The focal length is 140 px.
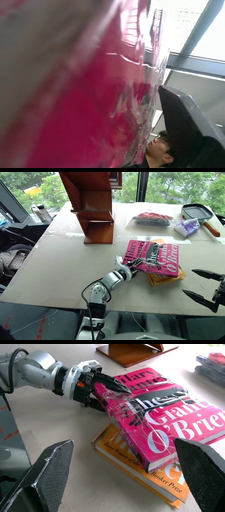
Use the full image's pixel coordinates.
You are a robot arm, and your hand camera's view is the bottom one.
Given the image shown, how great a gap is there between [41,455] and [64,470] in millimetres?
18

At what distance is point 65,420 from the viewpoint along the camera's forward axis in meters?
0.272

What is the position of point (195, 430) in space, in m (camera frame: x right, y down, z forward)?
(0.116, 0.004, 0.187)

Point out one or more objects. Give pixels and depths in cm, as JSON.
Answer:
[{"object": "book", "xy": [165, 424], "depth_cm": 19.3}]

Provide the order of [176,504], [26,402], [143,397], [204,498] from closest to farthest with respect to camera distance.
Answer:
1. [204,498]
2. [176,504]
3. [143,397]
4. [26,402]

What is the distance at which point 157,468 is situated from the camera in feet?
0.566

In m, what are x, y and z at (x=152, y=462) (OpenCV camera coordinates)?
(0.048, 0.041, 0.159)

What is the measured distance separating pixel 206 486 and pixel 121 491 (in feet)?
0.467

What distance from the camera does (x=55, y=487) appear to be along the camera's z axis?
2.72 inches

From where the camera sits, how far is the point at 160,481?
0.175 meters

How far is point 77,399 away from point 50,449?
0.187m

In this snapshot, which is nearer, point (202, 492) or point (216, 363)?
point (202, 492)

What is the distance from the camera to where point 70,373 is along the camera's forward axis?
23.0 centimetres

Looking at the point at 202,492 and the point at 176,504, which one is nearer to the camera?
the point at 202,492

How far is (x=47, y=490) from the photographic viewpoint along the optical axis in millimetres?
62

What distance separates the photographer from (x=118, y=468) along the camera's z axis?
21.2cm

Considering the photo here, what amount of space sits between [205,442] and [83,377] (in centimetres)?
21.5

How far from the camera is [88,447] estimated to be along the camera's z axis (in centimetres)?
23.6
